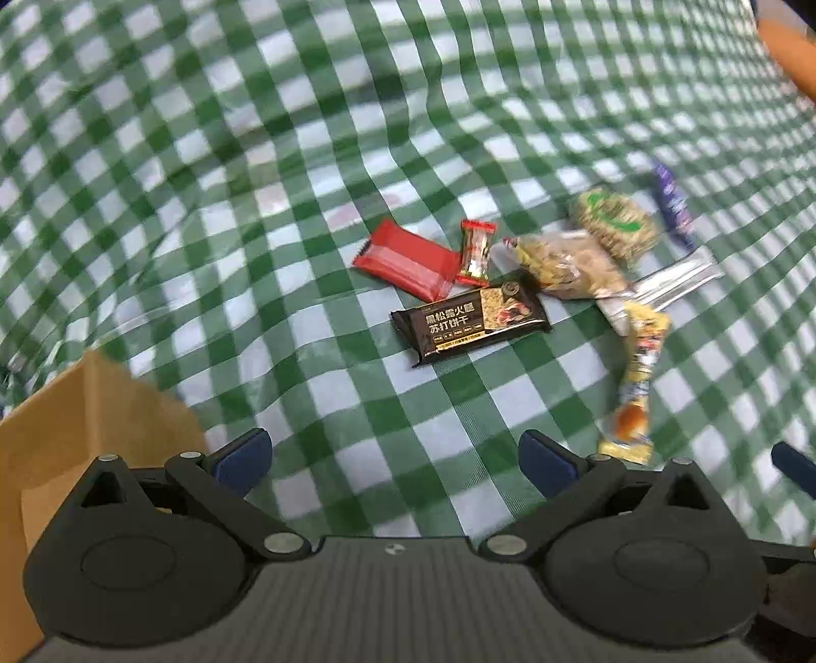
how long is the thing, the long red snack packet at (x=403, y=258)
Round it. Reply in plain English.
close to 8 centimetres

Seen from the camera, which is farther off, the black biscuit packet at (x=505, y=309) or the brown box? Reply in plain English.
The black biscuit packet is further away.

